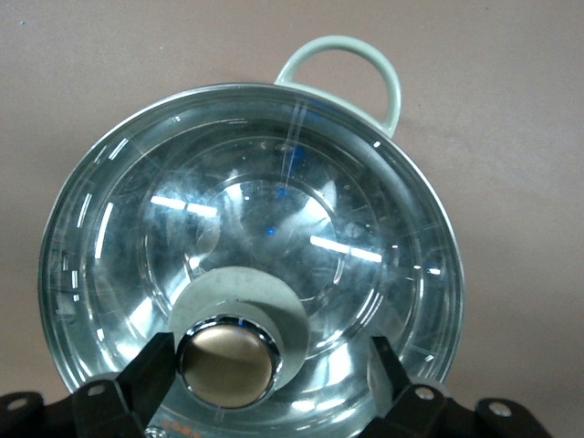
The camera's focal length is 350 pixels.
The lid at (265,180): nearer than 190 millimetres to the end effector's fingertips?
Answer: yes
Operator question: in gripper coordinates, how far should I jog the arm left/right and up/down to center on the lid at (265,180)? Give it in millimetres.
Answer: left: 12 millimetres / up: 85 millimetres
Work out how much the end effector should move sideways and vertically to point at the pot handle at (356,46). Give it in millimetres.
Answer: right: 42 millimetres / up: 152 millimetres
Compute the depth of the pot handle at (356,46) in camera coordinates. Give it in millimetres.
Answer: 183 millimetres
